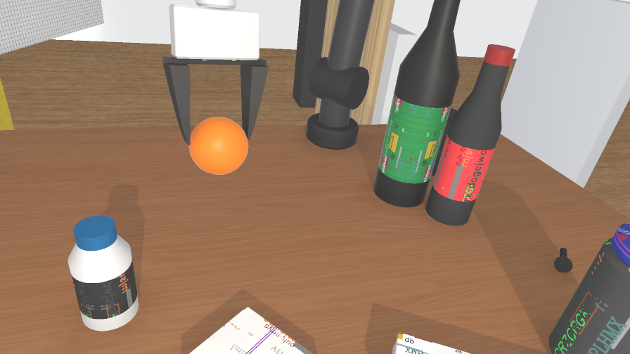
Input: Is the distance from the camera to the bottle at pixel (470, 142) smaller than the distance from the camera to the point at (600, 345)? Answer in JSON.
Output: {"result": false}
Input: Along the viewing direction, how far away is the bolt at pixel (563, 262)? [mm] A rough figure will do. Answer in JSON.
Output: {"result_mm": 492}
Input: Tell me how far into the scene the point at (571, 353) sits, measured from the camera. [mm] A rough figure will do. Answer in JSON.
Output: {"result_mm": 362}
